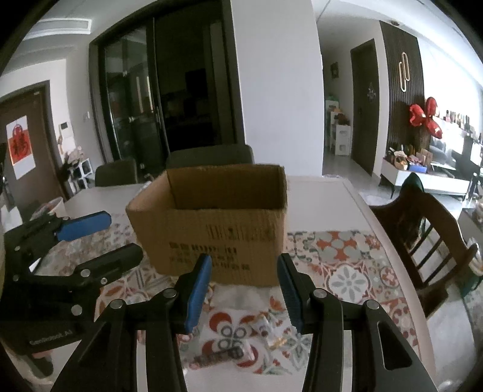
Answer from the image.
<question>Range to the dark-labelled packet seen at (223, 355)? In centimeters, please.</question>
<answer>17.7 centimeters</answer>
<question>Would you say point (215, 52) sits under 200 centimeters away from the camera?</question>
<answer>yes</answer>
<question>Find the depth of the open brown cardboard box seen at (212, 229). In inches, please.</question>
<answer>8.9 inches</answer>
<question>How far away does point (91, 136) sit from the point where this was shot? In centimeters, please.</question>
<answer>143.5 centimeters</answer>
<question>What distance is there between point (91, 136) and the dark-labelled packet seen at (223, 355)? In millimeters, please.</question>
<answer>2314 millimeters</answer>
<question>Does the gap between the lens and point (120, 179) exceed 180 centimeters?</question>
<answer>no</answer>
